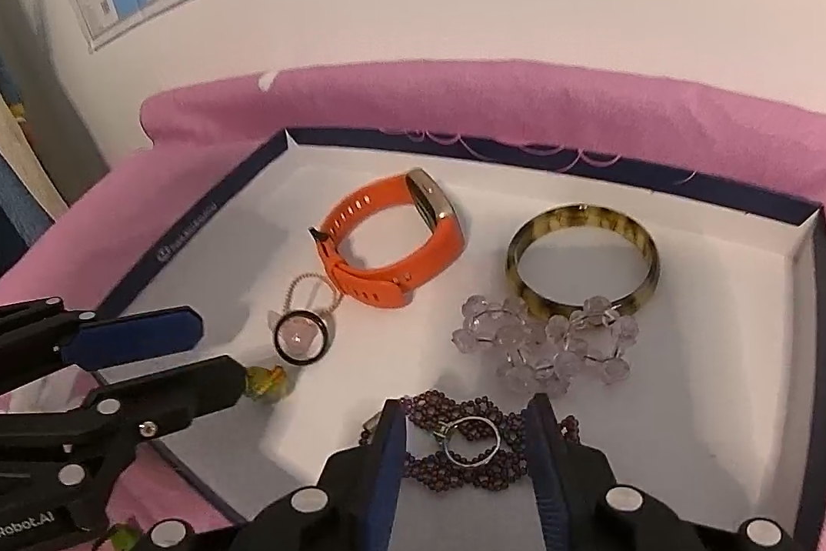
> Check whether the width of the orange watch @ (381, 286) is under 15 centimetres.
yes
